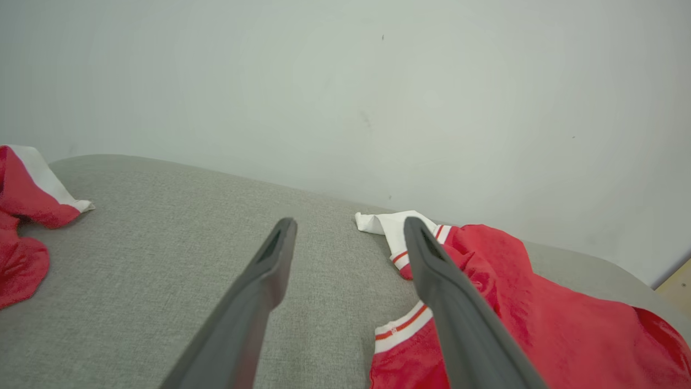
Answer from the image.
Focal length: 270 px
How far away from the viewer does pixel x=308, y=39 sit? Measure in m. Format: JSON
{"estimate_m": 0.512}
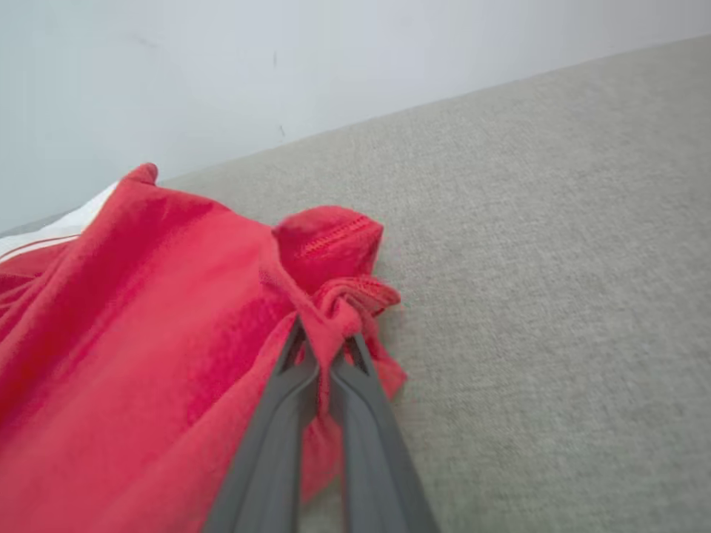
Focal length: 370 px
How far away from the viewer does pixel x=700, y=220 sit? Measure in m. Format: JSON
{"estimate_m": 0.159}
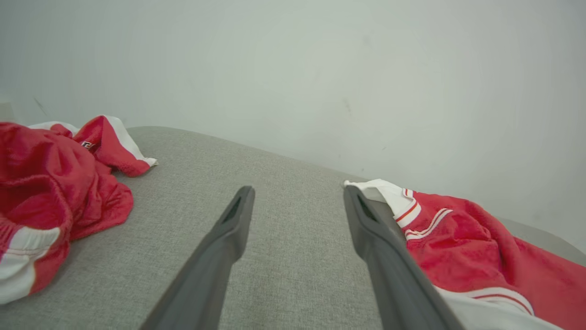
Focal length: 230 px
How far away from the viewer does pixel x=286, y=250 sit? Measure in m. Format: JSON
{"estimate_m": 0.217}
